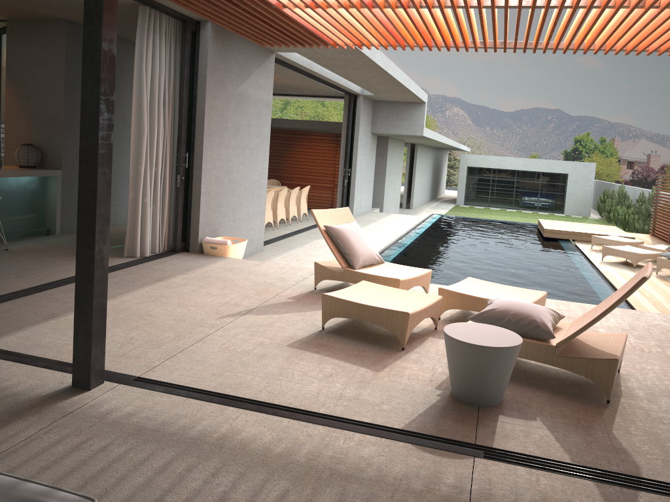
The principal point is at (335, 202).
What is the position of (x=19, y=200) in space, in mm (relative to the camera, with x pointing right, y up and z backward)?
(-4123, 29, -7567)

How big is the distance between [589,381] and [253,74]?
6.36 meters

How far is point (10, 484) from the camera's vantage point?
1.67 meters

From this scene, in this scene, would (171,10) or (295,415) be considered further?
(171,10)

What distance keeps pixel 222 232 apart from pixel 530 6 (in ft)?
16.4

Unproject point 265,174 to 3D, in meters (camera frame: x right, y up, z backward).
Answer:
(-1.14, 0.45, -9.42)

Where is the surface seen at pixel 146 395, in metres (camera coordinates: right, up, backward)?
(-1.05, -1.08, -3.22)

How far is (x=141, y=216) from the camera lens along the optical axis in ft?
22.7

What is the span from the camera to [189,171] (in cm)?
755

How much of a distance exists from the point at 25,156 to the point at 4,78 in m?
1.79

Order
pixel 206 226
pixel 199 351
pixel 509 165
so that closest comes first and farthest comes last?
pixel 199 351 < pixel 206 226 < pixel 509 165

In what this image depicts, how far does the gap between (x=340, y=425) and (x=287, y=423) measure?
277 millimetres

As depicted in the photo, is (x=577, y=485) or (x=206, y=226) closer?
(x=577, y=485)

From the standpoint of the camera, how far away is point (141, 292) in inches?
214

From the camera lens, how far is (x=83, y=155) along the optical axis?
3138mm

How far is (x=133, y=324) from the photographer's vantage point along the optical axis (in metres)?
4.49

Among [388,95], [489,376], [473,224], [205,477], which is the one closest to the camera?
[205,477]

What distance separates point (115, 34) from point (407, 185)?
23.6m

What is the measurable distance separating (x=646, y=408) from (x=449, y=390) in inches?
47.8

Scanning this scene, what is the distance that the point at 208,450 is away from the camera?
269cm

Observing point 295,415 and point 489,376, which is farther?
point 489,376

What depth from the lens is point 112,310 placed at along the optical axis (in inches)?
190

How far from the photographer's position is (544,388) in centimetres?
378
